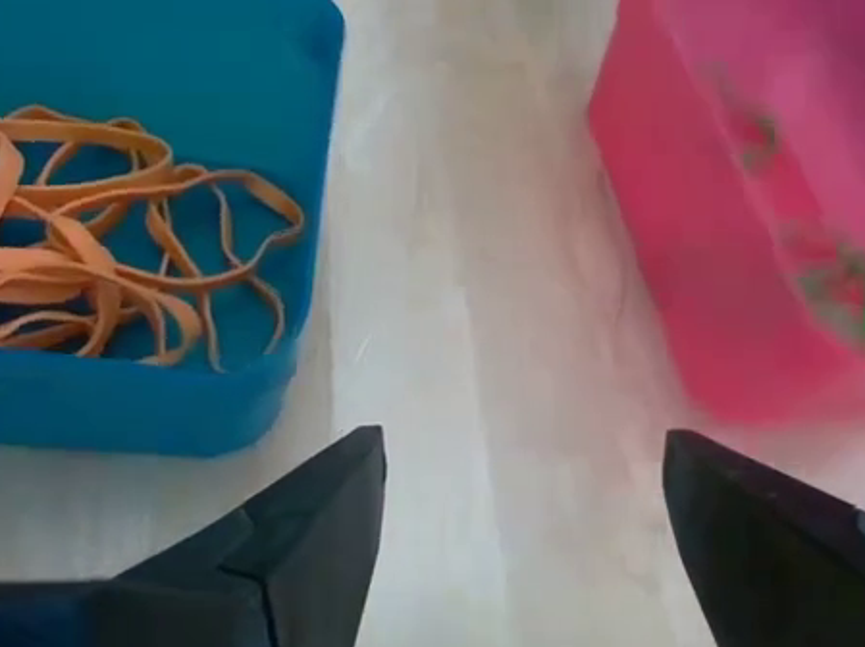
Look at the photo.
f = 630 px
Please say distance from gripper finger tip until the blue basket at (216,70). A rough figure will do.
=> 16 cm
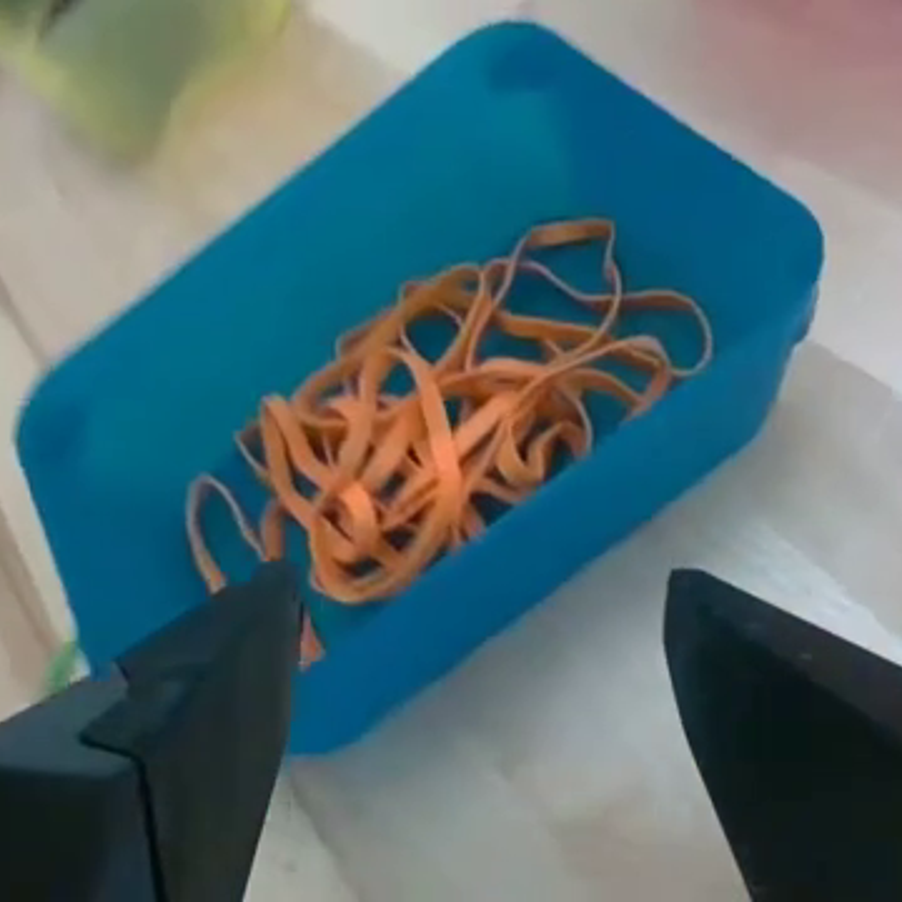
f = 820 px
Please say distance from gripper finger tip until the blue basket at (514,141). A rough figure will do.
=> 18 cm
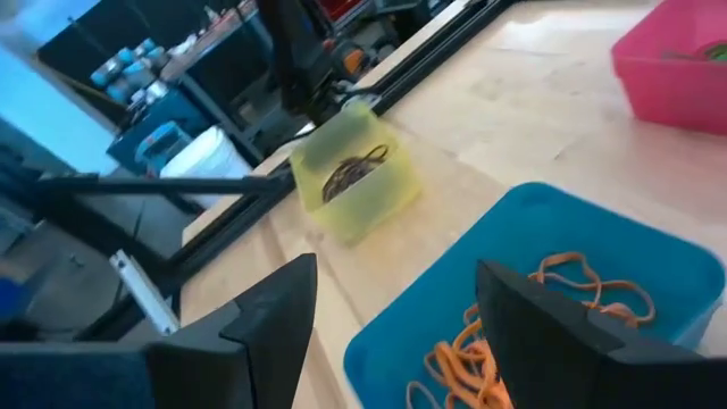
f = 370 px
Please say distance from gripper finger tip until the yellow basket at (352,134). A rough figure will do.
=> 44 cm
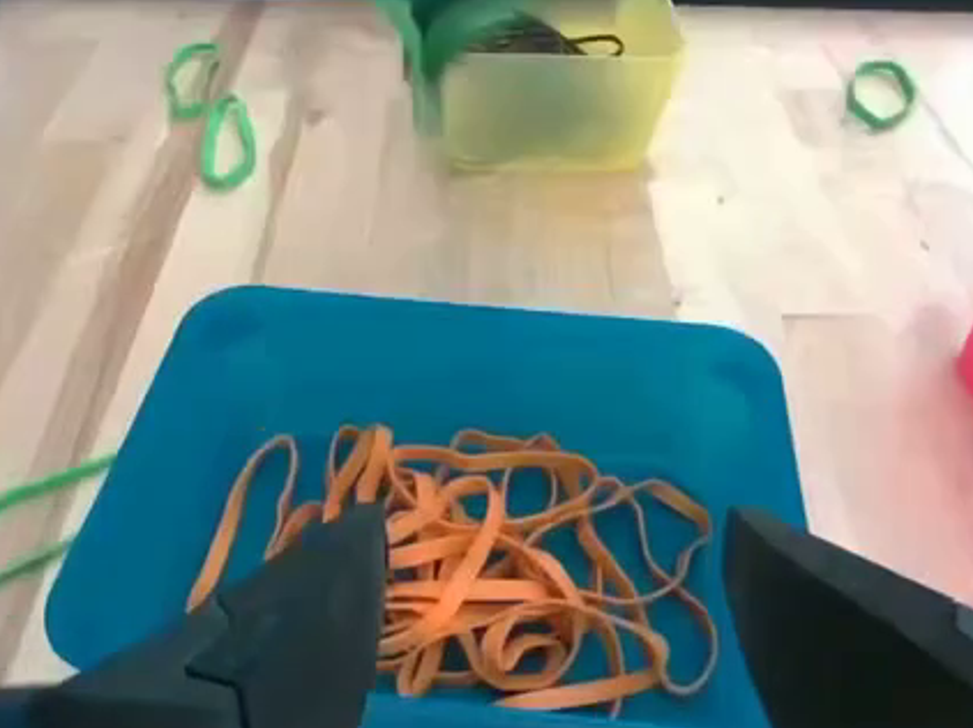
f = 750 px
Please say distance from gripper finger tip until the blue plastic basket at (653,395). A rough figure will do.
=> 15 cm
